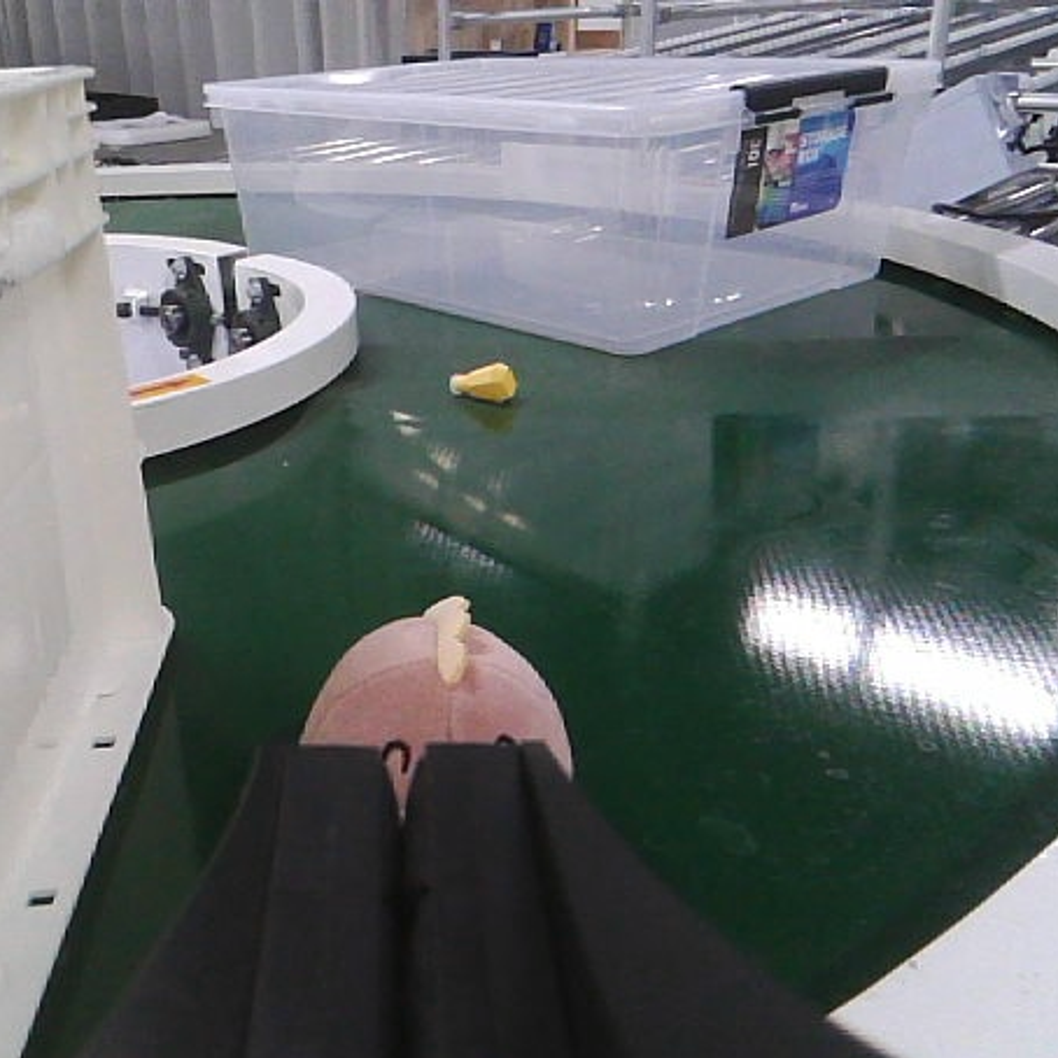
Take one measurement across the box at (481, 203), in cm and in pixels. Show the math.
Physical size ≈ 58.9 cm
Edges: (242, 201), (883, 207)
Size in the image = √((883 - 242)² + (207 - 201)²) = 641 px
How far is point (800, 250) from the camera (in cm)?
90.6
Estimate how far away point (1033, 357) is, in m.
0.764
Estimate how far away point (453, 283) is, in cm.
94.7
